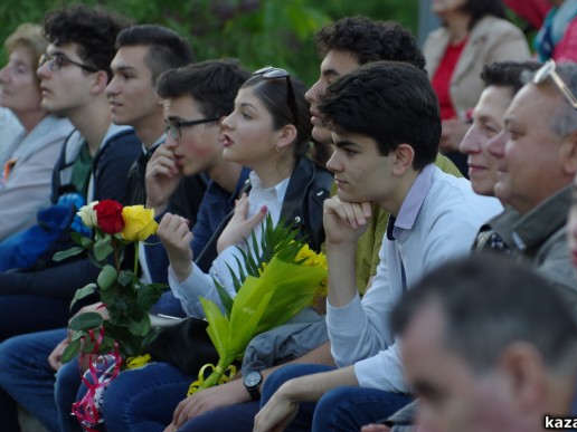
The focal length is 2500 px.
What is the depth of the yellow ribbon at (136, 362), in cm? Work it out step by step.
Edges: (125, 365), (151, 358)
Actual size ≈ 11.0 cm
Size in the image = sqrt((151 - 125)^2 + (365 - 358)^2) = 27 px
Depth = focal length * actual size / size in the image = 2500 * 11.0 / 27 = 1018.5 cm
